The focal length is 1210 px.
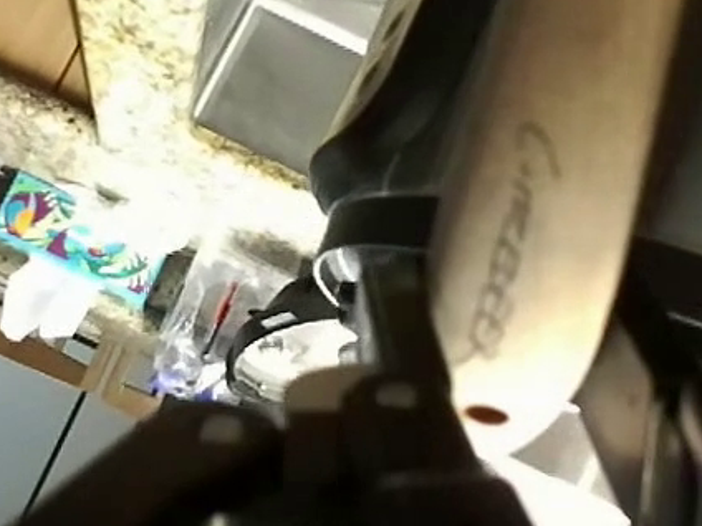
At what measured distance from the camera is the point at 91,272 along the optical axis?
1.621 meters

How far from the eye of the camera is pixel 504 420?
0.534ft

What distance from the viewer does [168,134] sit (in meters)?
1.109

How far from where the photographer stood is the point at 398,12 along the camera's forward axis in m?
0.335

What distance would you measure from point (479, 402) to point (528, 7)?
0.051 meters

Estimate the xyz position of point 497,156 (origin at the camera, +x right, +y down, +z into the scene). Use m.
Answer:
(0.018, -0.014, 0.155)

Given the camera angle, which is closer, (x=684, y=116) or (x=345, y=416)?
(x=345, y=416)

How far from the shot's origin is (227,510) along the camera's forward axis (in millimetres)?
113

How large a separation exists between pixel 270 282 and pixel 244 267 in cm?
4.2

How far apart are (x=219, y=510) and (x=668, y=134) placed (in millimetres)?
187

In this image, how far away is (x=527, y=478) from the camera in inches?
17.84

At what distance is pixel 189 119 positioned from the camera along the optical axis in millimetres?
1059

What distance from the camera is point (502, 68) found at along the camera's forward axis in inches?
6.09

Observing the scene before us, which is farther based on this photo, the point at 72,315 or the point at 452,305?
the point at 72,315

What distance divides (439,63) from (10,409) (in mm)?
4920

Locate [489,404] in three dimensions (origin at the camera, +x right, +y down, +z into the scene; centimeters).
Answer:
(1.8, 1.9, 16.1)

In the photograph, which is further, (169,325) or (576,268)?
(169,325)
